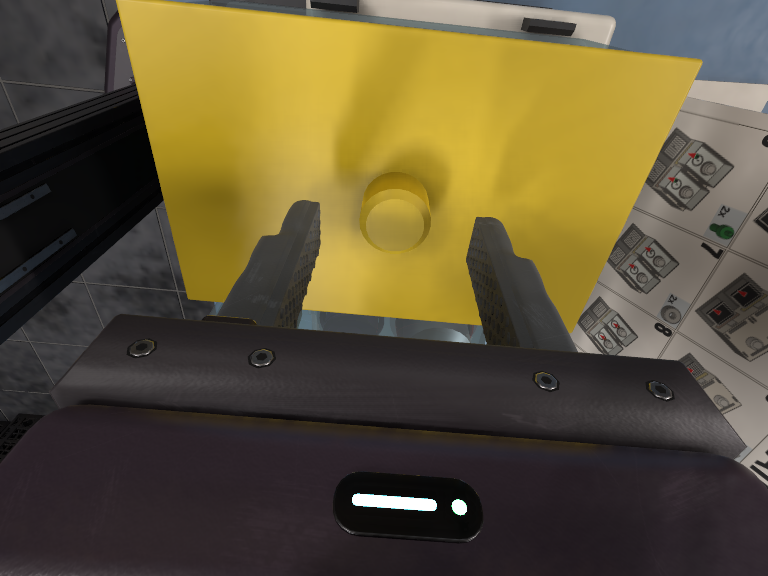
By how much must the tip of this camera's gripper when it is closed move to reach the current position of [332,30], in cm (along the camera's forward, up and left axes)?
(-1.5, 7.1, 2.3)

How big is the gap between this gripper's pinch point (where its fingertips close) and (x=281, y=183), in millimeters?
59

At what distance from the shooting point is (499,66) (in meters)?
0.153

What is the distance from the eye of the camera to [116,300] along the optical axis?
151.6 centimetres

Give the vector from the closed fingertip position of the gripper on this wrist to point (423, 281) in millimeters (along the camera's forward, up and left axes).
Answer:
(49, -19, -16)

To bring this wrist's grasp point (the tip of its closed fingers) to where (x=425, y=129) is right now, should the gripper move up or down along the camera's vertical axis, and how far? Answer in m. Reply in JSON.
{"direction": "up", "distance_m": 0.042}

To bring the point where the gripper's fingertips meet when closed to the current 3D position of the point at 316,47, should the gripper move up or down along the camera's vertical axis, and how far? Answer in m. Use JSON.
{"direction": "up", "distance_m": 0.066}

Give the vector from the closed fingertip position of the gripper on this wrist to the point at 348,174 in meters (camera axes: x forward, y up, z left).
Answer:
(0.017, 0.027, 0.020)

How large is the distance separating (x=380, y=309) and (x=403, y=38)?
0.127 m

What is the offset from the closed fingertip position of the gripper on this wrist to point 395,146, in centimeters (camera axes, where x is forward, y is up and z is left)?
(0.9, 3.7, 0.0)

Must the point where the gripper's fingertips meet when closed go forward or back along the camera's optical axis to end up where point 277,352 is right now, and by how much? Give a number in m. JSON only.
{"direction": "back", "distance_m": 0.089}

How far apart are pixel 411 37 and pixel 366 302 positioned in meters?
0.124

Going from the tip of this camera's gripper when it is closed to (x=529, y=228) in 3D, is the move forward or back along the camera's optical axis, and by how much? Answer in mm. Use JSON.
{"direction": "forward", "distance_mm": 29}

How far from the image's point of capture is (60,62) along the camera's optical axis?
1.056m

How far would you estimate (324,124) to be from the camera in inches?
6.57

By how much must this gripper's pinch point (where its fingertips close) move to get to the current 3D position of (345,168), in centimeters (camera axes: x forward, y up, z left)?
(1.5, 2.9, 2.1)

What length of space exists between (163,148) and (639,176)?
0.204 meters

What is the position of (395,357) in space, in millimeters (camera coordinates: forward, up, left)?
(74, -13, -2)

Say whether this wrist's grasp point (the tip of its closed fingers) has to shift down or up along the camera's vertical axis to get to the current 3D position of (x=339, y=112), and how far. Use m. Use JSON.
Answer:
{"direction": "up", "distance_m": 0.048}

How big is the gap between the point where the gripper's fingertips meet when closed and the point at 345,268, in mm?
53
